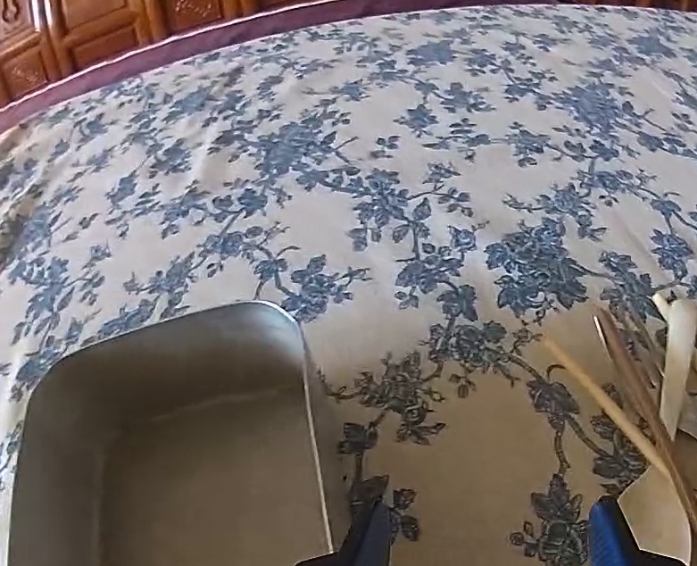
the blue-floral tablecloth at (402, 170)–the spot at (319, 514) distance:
8.7 in.
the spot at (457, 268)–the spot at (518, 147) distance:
4.7 in.
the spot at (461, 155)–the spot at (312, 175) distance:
3.8 in.
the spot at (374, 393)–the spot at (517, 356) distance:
2.5 in.
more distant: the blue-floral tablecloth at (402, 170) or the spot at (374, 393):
The blue-floral tablecloth at (402, 170).
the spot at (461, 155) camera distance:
13.7 in.
